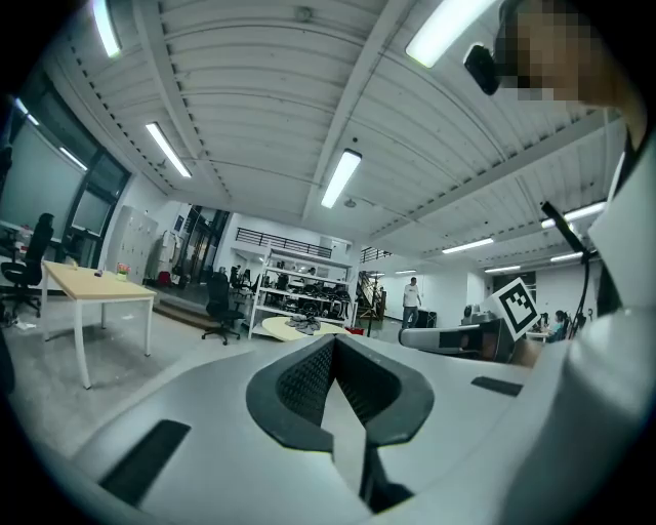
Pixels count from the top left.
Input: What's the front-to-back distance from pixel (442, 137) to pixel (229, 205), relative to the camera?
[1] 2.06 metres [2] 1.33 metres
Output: 1
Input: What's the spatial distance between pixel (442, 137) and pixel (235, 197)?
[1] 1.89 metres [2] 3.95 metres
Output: 2
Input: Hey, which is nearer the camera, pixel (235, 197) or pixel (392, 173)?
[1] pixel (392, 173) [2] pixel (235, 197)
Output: 1
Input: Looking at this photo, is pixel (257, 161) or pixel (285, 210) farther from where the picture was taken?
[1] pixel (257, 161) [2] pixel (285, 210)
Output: 2
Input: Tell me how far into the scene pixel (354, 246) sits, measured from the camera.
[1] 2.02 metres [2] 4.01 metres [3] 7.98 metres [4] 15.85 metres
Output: 2
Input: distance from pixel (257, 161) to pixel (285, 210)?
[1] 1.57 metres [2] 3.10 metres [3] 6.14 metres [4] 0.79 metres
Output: 1
